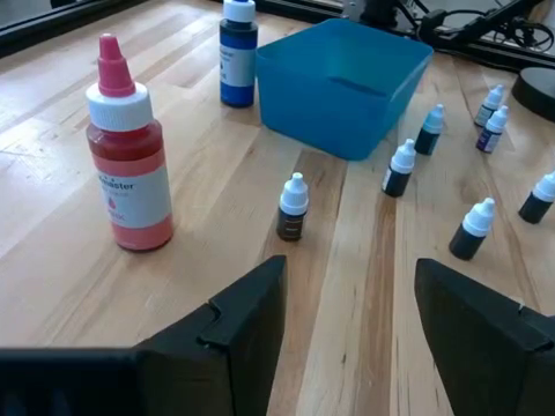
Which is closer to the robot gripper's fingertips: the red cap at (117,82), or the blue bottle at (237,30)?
red cap
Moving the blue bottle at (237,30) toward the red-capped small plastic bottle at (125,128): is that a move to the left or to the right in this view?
left
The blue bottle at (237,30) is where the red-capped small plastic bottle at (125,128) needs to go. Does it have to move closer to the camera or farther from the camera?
farther
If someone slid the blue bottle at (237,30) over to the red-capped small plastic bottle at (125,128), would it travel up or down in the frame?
down
